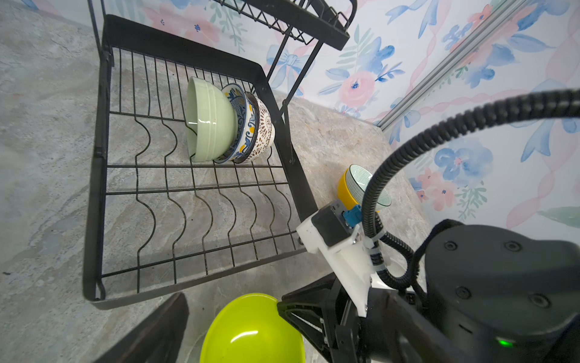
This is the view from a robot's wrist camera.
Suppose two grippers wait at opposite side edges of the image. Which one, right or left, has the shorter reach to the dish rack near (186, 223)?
left

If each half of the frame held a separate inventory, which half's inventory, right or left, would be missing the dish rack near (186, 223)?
right

